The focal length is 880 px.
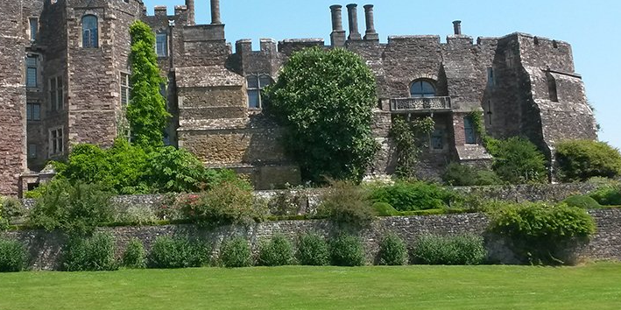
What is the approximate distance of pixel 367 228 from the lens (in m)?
32.5

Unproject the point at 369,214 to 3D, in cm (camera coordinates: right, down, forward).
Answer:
(211, 213, 3231)

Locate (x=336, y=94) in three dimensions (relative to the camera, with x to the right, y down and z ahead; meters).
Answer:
(1.30, -3.06, 44.33)

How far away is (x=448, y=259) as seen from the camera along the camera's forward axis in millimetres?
31872

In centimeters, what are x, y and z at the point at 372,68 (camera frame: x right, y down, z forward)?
(353, -493, 5057)

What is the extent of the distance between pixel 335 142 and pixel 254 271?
16.4 m

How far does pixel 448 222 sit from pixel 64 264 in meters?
14.0

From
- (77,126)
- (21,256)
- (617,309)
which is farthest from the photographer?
(77,126)

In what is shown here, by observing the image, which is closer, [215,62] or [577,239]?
[577,239]

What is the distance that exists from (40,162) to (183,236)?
16.0 m

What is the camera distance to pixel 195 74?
46450mm

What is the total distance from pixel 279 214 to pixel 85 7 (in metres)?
16.2

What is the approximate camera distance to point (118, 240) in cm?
3028

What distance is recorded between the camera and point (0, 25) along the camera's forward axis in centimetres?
4123

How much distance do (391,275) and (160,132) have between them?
63.1 ft

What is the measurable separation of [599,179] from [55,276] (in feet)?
93.6

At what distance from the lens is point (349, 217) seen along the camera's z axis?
3225cm

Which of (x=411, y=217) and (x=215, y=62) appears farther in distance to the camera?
(x=215, y=62)

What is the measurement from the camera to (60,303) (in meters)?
21.7

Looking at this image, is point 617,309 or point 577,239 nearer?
point 617,309

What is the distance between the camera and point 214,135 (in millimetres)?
44829

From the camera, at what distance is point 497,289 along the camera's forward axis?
2483cm

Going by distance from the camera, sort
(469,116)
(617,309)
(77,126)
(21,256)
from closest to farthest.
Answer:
(617,309)
(21,256)
(77,126)
(469,116)
